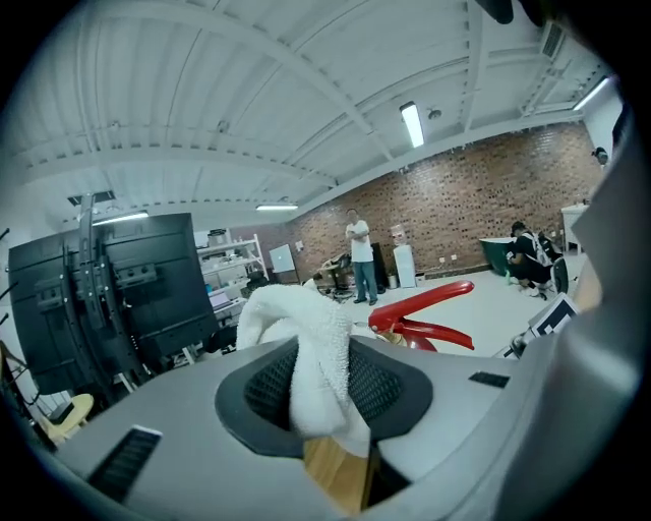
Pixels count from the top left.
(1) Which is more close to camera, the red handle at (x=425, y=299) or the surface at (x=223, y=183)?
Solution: The red handle at (x=425, y=299)
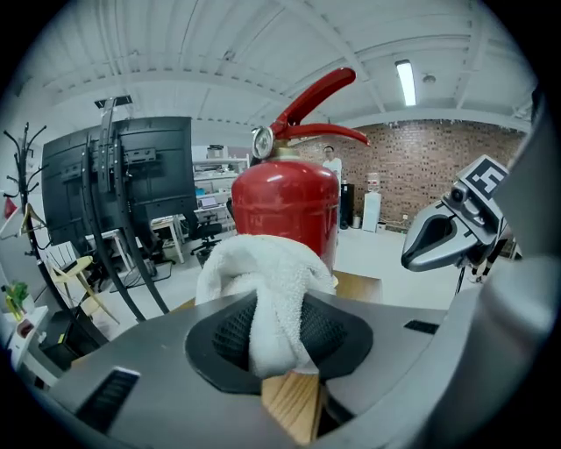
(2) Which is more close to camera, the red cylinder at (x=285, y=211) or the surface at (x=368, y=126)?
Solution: The red cylinder at (x=285, y=211)
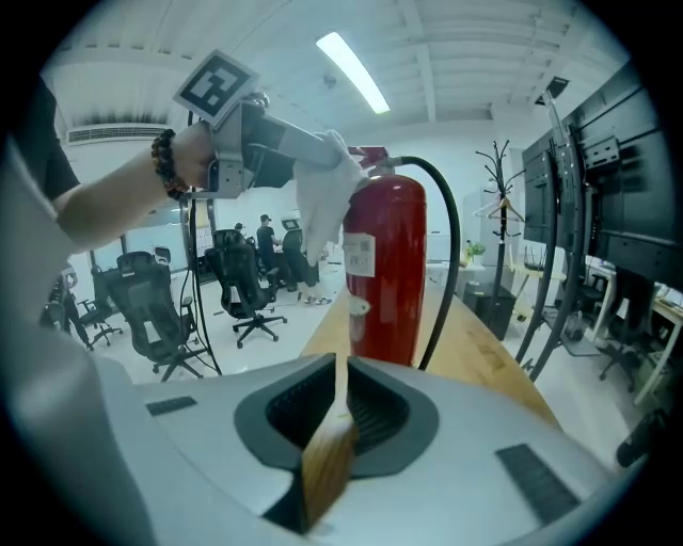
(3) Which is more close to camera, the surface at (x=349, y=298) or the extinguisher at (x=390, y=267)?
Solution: The extinguisher at (x=390, y=267)
